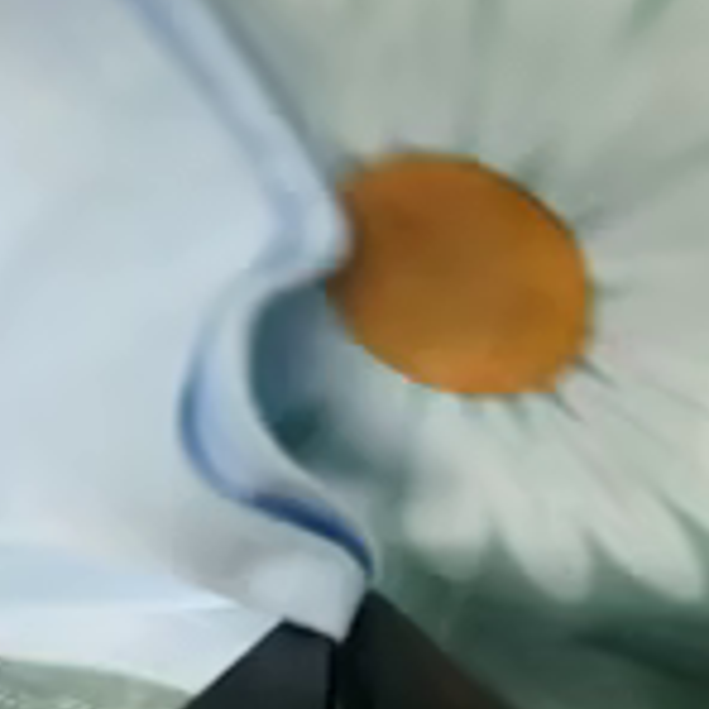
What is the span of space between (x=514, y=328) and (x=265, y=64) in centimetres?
5.1

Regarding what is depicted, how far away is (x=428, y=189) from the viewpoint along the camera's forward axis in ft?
0.48

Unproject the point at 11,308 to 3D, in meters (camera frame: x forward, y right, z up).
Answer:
(0.193, -0.060, 0.008)

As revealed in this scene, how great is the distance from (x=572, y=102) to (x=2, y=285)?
107mm

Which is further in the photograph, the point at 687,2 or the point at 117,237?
the point at 117,237

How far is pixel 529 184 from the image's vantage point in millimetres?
141

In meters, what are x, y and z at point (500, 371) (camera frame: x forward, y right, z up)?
(0.167, 0.022, -0.003)

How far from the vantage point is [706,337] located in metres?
0.15

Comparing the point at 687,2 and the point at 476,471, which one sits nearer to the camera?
the point at 687,2

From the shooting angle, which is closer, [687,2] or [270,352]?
[687,2]

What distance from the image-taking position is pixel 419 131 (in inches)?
5.53

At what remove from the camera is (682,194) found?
13.4 centimetres

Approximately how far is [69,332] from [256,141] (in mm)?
61

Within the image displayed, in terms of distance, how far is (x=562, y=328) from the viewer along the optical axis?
0.16m

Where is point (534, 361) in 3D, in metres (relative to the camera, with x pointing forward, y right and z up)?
(0.163, 0.026, -0.001)

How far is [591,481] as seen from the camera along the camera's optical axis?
0.18 metres

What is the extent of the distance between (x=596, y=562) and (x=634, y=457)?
28 millimetres

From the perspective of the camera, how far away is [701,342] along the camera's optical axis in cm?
15.0

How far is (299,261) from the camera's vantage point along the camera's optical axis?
164 millimetres
